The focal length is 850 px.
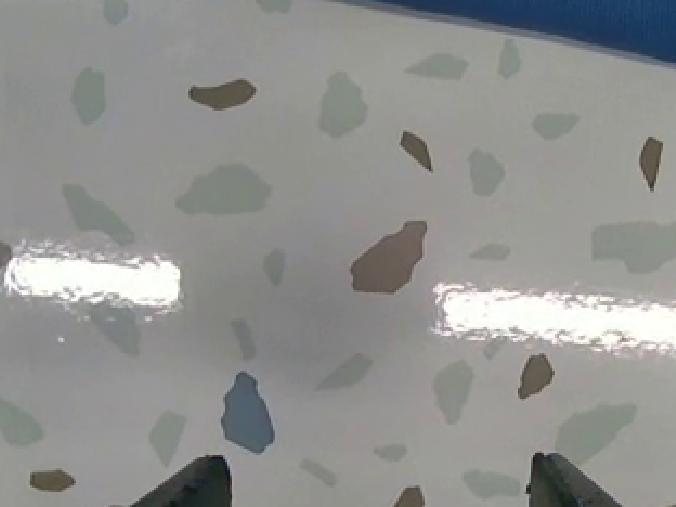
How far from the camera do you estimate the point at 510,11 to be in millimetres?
187

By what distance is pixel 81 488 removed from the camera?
0.214 meters

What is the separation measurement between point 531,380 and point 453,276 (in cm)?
3.5

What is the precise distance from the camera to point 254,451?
214 mm

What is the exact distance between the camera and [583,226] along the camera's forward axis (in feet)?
0.666

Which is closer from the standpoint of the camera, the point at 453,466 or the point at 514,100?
the point at 514,100

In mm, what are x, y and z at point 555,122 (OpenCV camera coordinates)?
(51, -31, 197)

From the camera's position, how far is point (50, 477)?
21.3 centimetres

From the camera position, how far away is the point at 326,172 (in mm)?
198

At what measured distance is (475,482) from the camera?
21.8 cm

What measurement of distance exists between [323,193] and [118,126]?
0.047 m

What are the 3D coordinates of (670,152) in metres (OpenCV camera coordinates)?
(0.080, -0.024, 0.200)

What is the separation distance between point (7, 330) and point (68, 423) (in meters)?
0.027

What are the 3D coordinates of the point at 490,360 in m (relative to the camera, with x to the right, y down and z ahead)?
(0.039, 0.027, 0.210)

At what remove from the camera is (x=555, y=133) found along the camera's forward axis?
0.648ft

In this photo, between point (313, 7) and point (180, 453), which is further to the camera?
point (180, 453)

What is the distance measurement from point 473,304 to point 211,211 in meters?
0.066

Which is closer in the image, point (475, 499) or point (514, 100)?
point (514, 100)

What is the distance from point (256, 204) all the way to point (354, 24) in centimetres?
4.6

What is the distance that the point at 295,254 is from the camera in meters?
0.202

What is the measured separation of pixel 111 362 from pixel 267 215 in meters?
0.052
